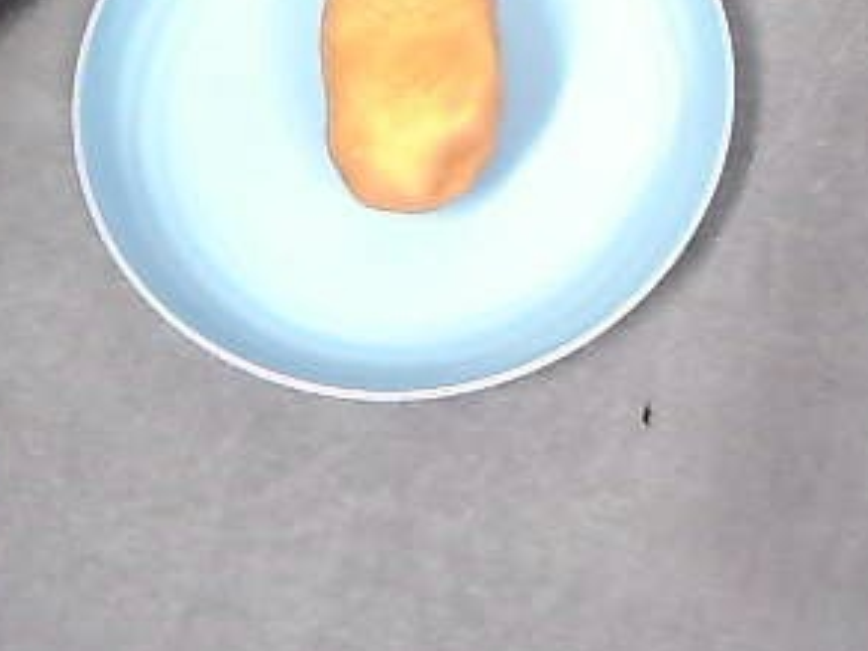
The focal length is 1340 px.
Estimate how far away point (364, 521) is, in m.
0.38
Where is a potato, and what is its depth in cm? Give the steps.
Pixel: (411, 60)
Opposite edges: (322, 62), (503, 62)
Apparent span = 503 - 322 = 181 px
Physical span ≈ 5.1 cm
Depth = focal length × physical span / apparent span = 1340 × 5.1 / 181 = 37.8 cm
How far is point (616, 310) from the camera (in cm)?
37.8
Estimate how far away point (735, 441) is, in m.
0.38
